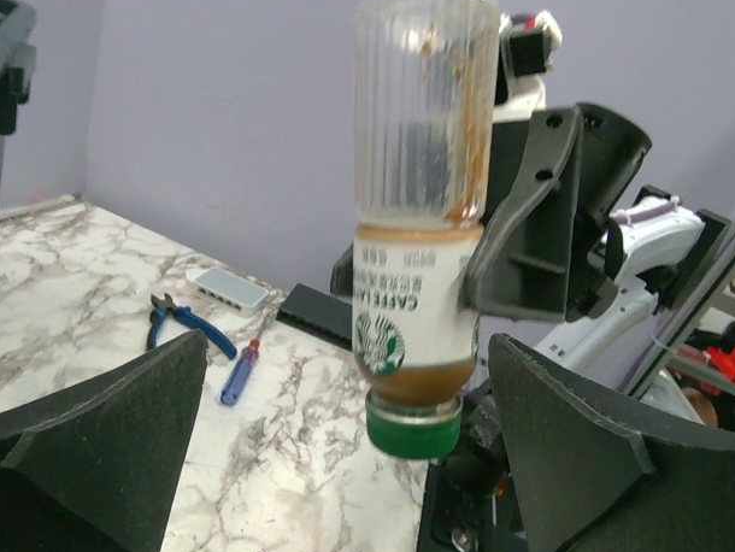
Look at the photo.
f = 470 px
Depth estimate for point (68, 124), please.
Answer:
803 mm
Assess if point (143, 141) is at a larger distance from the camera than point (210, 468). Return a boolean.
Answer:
True
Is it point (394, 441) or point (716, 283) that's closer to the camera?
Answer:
Point (394, 441)
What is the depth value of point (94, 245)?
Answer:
743 mm
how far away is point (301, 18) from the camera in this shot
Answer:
709 mm
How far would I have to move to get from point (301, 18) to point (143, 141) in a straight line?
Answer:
357 mm
